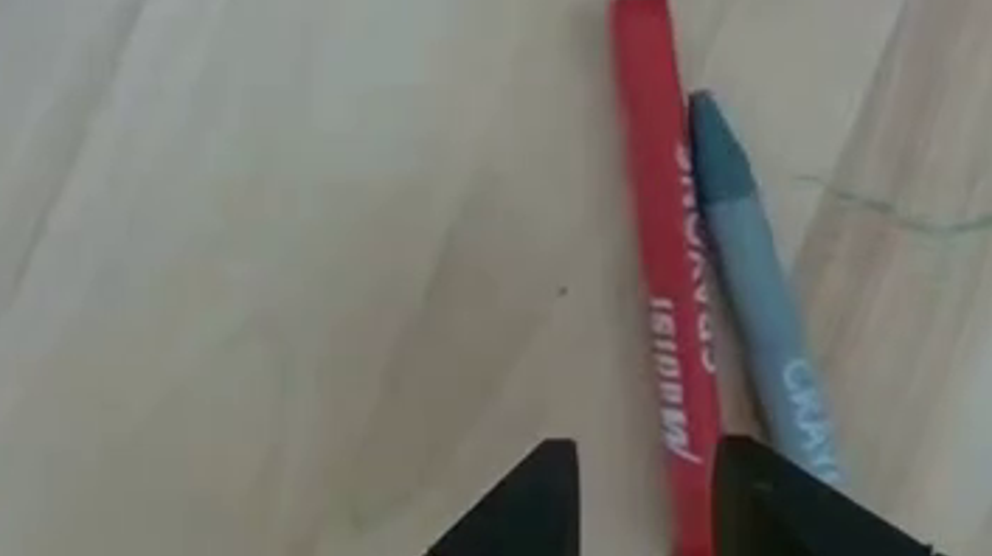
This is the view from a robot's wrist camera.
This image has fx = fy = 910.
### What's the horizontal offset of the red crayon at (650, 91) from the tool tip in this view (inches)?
0.1 in right.

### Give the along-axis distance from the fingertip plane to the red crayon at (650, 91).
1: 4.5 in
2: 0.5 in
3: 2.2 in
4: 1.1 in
4

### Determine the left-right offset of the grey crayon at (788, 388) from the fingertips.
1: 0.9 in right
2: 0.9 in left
1

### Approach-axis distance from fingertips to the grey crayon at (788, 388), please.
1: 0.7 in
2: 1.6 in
1

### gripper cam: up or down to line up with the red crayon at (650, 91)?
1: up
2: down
1

